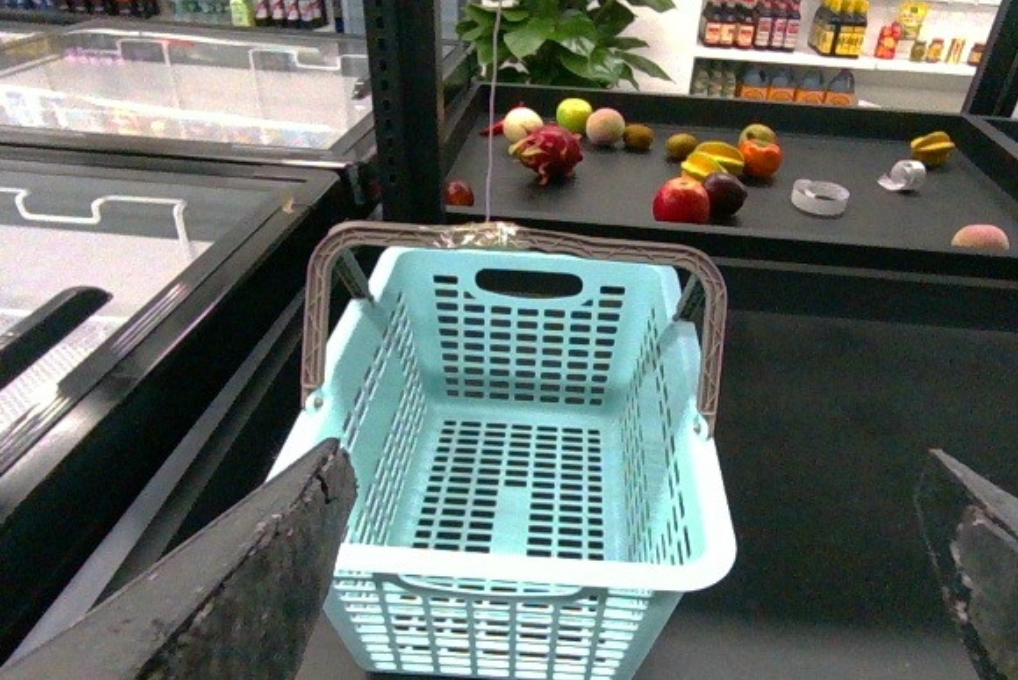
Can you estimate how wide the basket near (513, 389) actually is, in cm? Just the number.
28.2
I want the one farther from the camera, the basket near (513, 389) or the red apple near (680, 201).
red apple
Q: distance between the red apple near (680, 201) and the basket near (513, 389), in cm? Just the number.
56.3
